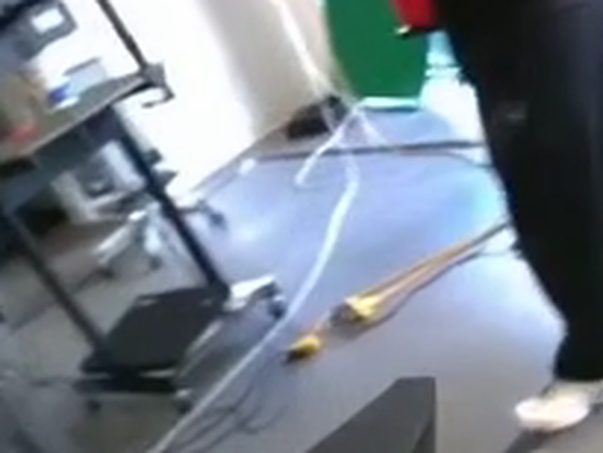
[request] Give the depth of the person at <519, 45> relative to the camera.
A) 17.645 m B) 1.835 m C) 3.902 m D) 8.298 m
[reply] B) 1.835 m
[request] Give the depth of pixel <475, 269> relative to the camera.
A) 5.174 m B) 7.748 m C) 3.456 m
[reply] C) 3.456 m
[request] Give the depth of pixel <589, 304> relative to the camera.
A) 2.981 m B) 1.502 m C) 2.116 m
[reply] C) 2.116 m
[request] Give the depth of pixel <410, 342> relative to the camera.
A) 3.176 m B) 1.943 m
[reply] A) 3.176 m
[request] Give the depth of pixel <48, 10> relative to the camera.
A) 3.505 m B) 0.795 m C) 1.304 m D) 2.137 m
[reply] A) 3.505 m
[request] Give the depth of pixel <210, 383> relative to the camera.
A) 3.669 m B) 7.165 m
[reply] A) 3.669 m
